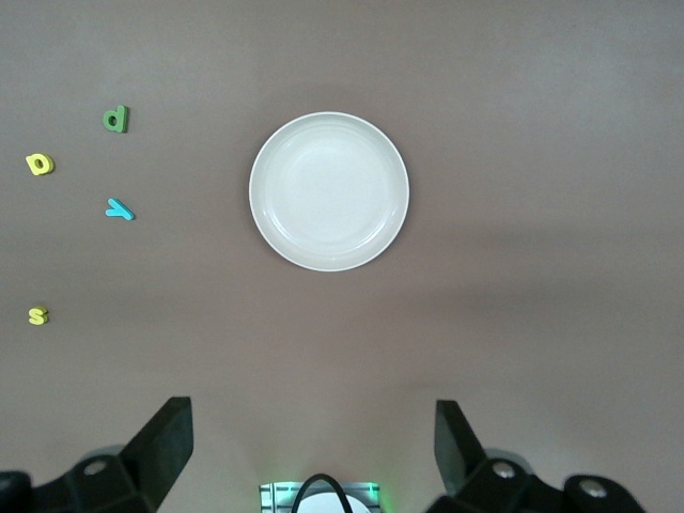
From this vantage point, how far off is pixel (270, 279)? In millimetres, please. 570 mm
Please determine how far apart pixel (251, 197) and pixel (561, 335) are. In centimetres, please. 47.8 cm
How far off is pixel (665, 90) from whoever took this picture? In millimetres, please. 507 mm
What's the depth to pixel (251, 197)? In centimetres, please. 51.3 cm
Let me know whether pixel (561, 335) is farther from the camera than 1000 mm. nope
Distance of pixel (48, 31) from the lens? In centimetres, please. 47.9 cm
